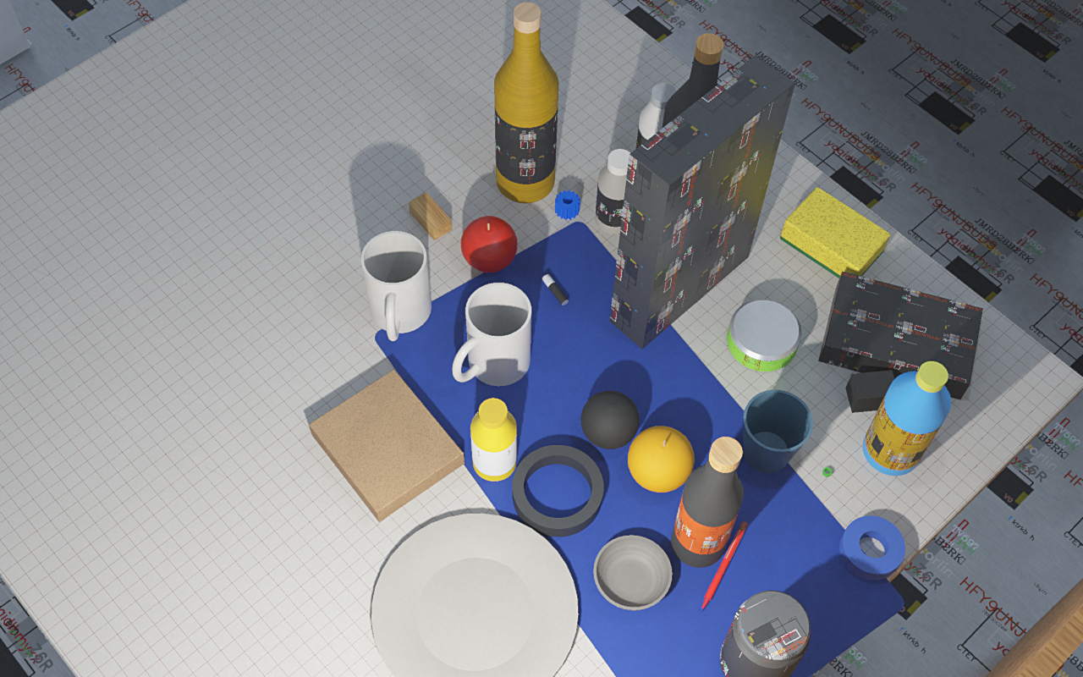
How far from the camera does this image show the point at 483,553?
1458 millimetres

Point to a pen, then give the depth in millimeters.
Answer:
[724,564], 1455 millimeters

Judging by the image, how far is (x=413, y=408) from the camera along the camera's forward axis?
1.520 metres

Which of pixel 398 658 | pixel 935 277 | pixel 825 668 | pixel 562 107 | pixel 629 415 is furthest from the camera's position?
pixel 825 668

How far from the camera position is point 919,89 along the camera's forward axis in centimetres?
261.2

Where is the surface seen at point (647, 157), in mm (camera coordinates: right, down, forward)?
(106, -181, 1336)

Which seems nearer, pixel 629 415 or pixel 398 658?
pixel 398 658

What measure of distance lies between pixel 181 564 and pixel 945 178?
5.408ft

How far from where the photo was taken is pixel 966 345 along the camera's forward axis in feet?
5.129

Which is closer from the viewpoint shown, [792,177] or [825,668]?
[792,177]

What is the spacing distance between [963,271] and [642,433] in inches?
44.99

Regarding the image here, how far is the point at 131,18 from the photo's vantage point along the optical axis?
2671mm

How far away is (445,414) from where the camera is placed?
1550 millimetres

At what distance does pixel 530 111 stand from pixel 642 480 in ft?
1.461

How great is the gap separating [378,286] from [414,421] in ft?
0.520

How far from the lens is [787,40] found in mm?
2671

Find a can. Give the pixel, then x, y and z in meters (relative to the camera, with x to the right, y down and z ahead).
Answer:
(763, 335), at (0.261, -0.003, 1.572)

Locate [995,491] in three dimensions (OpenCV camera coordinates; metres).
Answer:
(0.740, 0.249, 2.178)

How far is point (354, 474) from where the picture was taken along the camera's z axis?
1.477 meters
